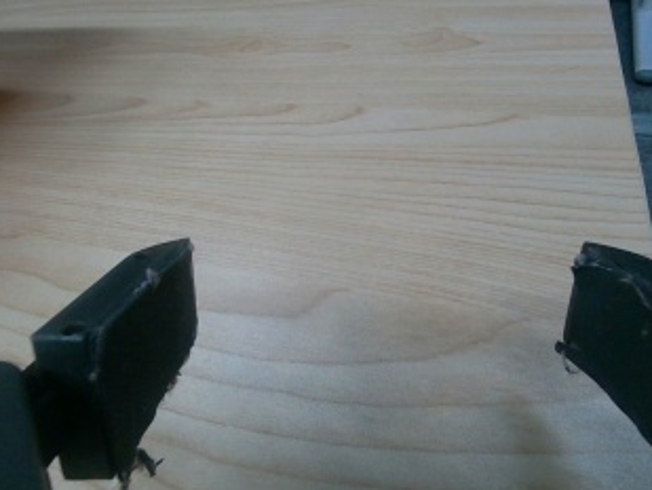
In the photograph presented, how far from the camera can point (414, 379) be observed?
123 mm

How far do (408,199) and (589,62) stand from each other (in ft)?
0.396

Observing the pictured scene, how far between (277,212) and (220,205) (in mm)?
24

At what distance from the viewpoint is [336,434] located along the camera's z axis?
11.7 centimetres

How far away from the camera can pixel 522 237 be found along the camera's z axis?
14.8 centimetres

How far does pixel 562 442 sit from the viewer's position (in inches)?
4.22

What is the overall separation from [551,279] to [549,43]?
0.146m

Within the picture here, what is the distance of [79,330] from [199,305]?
0.087 m

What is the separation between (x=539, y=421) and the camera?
11.1 centimetres

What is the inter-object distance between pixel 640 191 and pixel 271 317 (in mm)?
131

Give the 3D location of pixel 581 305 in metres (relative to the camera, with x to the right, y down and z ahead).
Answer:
(0.050, 0.012, 0.088)

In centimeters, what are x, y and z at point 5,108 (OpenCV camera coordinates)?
(-18.3, -7.8, 26.3)

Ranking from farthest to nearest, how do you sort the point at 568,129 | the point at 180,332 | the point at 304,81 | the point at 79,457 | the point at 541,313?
the point at 304,81
the point at 568,129
the point at 541,313
the point at 180,332
the point at 79,457

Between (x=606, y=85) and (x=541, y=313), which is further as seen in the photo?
(x=606, y=85)

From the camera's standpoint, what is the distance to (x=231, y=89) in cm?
23.7

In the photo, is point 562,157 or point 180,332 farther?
point 562,157

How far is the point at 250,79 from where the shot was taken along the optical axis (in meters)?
0.242

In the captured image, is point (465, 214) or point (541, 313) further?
point (465, 214)

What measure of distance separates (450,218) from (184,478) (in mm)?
112

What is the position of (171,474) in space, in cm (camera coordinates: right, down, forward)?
(-3.9, 5.8, 11.6)

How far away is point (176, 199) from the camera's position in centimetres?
18.6

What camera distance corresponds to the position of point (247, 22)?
0.290 m

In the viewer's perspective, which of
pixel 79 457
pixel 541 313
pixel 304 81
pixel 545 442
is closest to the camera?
pixel 79 457
